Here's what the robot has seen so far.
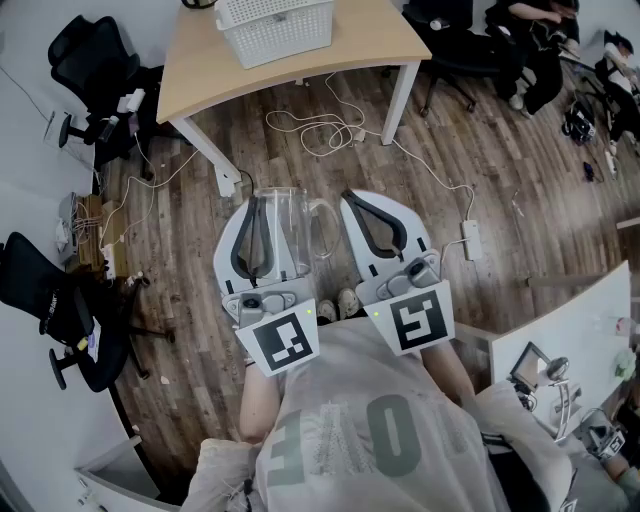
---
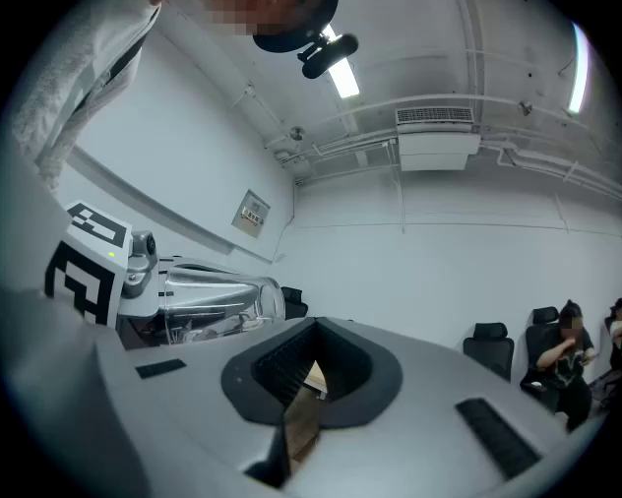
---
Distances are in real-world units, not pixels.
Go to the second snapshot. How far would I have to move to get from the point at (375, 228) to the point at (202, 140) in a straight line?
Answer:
2.3 m
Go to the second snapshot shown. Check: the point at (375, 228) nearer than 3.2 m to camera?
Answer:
Yes
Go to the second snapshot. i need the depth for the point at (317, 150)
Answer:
1.9 m
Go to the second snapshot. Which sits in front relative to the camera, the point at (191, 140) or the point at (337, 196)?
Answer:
The point at (191, 140)
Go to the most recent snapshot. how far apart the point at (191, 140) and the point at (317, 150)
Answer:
1.6 m
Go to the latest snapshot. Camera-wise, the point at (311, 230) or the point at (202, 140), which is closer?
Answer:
The point at (202, 140)
